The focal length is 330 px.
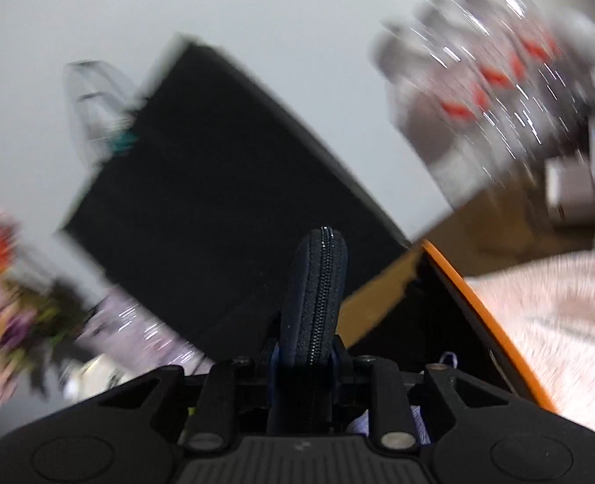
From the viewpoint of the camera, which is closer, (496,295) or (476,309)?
(476,309)

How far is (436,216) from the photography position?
0.40m

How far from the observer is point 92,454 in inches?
1.66

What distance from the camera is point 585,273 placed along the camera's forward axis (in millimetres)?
154

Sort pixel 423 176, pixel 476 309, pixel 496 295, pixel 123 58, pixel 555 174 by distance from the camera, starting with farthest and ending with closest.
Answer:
pixel 423 176
pixel 123 58
pixel 555 174
pixel 496 295
pixel 476 309

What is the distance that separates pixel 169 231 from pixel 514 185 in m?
0.39

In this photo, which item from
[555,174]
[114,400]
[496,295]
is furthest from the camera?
[555,174]

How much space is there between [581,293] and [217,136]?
288 mm

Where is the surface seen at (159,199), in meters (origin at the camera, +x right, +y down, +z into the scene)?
(-0.126, -0.040, 0.279)

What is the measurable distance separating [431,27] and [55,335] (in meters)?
0.58

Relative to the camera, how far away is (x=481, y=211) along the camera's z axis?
34.8 centimetres

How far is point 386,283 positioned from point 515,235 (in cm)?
17.3

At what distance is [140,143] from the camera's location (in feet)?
0.83

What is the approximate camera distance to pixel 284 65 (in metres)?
0.31

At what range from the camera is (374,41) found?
292 mm

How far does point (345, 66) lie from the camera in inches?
12.12

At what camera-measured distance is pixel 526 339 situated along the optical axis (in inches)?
7.15

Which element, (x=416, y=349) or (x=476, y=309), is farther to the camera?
(x=416, y=349)

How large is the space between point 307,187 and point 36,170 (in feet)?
1.27

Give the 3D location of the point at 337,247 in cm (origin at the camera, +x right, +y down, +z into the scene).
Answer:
(1.4, 0.2, 12.0)

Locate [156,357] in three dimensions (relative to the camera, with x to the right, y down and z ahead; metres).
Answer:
(-0.177, 0.141, 0.364)

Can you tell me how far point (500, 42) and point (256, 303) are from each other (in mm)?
380
